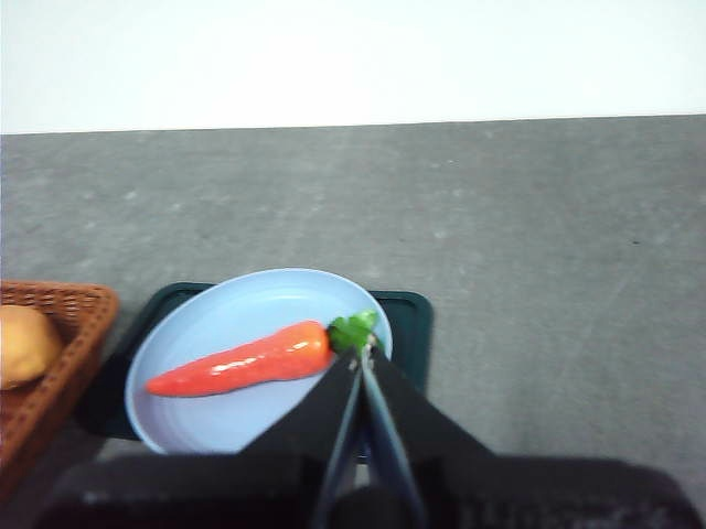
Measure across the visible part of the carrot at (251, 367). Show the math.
Real span ≈ 12.3 cm
Edges: (172, 396), (328, 340)
Apparent span = √((328 − 172)² + (396 − 340)²) = 166 px
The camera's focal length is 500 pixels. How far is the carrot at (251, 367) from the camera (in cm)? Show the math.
Depth = focal length × real span ÷ apparent span = 500 × 12.3 ÷ 166 = 37.0 cm
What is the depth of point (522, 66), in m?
0.67
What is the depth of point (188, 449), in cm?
34.3
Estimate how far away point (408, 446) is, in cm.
8.1
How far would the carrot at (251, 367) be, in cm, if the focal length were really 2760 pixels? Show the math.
Depth = focal length × real span ÷ apparent span = 2760 × 12.3 ÷ 166 = 204.5 cm
